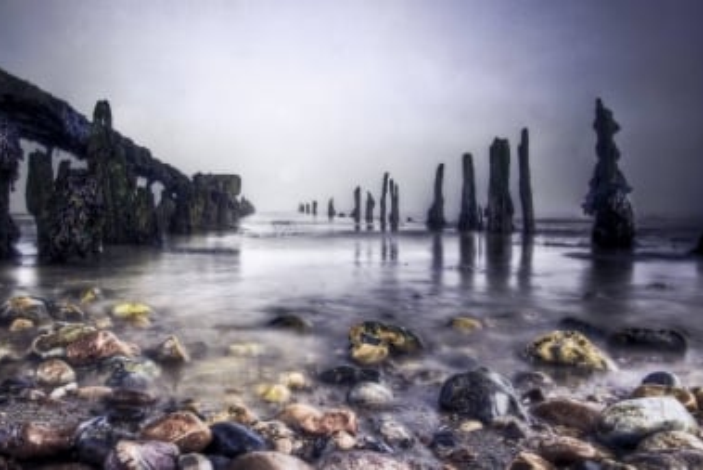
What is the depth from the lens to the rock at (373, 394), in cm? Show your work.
Edges: (347, 395), (393, 394)
Physical span across the view: about 27.5 cm
Span in pixels = sqrt((393 - 347)^2 + (395 - 394)^2) = 46 px
Focal length: about 480 px
Depth = focal length * physical span / span in pixels = 480 * 27.5 / 46 = 287.0 cm
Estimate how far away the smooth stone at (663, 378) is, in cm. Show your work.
Edges: (641, 380), (681, 383)
Physical span across the view: about 24.9 cm
Span in pixels = sqrt((681 - 641)^2 + (383 - 380)^2) = 40 px
Depth = focal length * physical span / span in pixels = 480 * 24.9 / 40 = 298.8 cm
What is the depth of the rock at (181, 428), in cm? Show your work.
Edges: (148, 423), (209, 443)
Physical span across the view: about 30.3 cm
Span in pixels = sqrt((209 - 148)^2 + (443 - 423)^2) = 64 px
Depth = focal length * physical span / span in pixels = 480 * 30.3 / 64 = 227.2 cm
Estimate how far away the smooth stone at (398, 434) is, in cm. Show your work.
Edges: (379, 420), (411, 446)
Physical span across the view: about 20.6 cm
Span in pixels = sqrt((411 - 379)^2 + (446 - 420)^2) = 41 px
Depth = focal length * physical span / span in pixels = 480 * 20.6 / 41 = 241.2 cm
